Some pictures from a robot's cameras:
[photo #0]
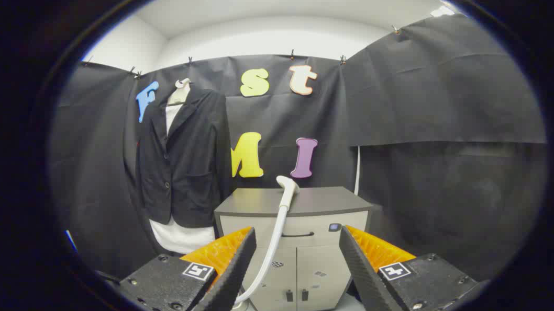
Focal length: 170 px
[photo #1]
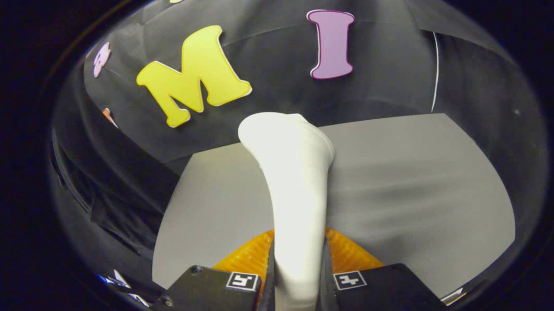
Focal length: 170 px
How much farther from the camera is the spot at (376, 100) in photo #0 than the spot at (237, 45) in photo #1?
38.1 cm
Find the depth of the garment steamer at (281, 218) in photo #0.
47.3 cm
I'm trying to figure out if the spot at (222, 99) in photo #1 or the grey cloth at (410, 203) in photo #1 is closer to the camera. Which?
the grey cloth at (410, 203) in photo #1
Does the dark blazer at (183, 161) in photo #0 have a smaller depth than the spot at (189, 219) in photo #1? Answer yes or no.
no
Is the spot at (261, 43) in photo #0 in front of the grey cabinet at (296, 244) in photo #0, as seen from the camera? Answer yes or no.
no
